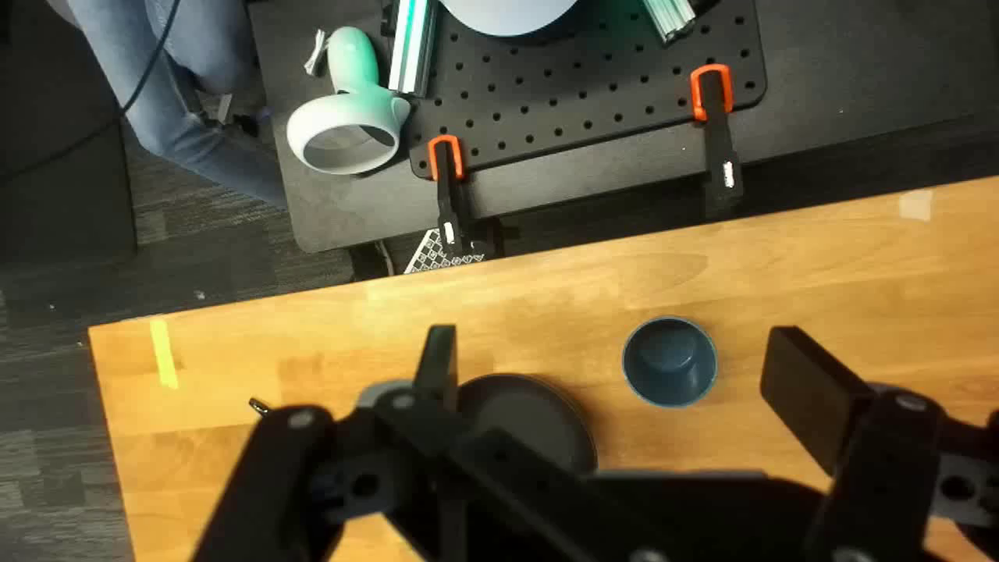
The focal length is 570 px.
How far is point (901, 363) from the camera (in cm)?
50.3
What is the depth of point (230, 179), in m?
1.133
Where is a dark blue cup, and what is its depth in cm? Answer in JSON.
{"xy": [671, 356], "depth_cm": 55.6}
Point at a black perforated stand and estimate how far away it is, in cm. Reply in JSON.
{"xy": [591, 87], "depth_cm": 48.4}
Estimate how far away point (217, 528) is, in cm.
8.2
